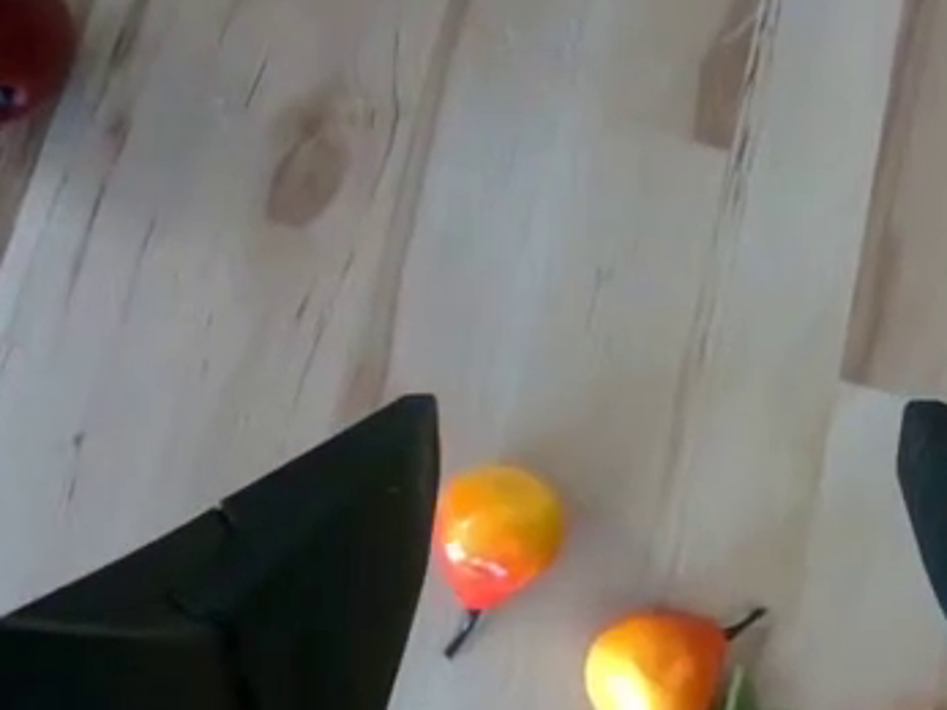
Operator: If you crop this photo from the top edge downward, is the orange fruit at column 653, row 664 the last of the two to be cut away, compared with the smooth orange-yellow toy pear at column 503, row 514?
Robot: yes
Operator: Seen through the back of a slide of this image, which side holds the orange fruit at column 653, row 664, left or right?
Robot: left
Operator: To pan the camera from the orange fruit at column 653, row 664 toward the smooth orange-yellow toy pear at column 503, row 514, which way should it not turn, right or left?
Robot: right
